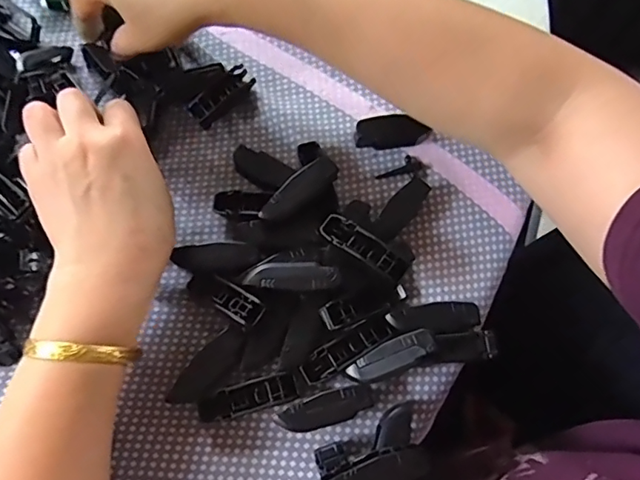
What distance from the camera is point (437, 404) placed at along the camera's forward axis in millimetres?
304

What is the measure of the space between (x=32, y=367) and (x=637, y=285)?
28.3 cm

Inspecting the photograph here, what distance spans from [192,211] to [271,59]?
0.127m

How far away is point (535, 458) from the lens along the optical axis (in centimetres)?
31.3

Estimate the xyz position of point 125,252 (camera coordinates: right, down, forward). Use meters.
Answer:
(-0.098, 0.006, 0.258)

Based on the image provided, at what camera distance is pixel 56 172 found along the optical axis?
10.49 inches

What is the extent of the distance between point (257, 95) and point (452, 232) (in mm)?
163

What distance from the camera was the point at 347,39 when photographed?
286 millimetres

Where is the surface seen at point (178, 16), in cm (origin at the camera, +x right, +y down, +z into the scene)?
(-8.1, -12.8, 29.4)

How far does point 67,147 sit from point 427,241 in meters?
0.217

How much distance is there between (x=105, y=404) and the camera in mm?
254

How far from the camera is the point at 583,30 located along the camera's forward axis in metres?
1.359

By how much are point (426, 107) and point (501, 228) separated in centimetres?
9.7

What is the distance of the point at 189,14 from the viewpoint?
11.53 inches

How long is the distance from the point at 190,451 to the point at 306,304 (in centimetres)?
10.5

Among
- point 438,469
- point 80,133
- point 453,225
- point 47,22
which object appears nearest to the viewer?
point 80,133

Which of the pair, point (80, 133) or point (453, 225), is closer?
point (80, 133)

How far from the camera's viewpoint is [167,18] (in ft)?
0.968

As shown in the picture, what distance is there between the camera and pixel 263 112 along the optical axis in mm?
355

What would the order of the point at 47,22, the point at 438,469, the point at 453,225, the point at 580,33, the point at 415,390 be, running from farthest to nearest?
the point at 580,33
the point at 438,469
the point at 47,22
the point at 453,225
the point at 415,390

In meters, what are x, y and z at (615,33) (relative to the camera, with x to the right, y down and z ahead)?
(0.778, -0.544, 1.352)

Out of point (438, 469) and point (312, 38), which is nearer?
point (312, 38)
